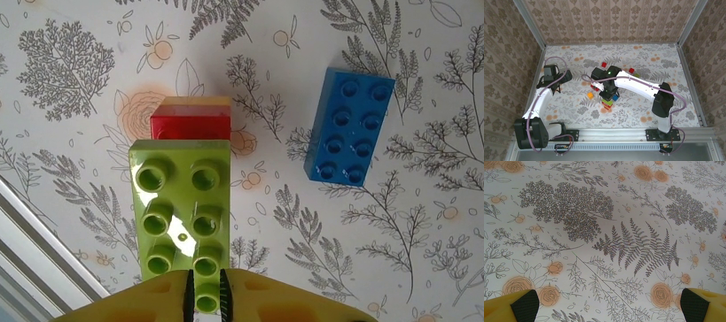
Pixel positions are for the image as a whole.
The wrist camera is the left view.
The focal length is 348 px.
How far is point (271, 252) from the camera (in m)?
0.24
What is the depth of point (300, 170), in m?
0.22
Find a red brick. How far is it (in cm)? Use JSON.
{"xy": [190, 125], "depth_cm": 13.5}
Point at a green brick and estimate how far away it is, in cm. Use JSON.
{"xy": [181, 207], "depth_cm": 10.9}
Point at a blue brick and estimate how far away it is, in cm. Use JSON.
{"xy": [348, 124], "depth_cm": 18.8}
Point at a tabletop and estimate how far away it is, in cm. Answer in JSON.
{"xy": [49, 74], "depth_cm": 21.0}
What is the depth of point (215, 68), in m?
0.20
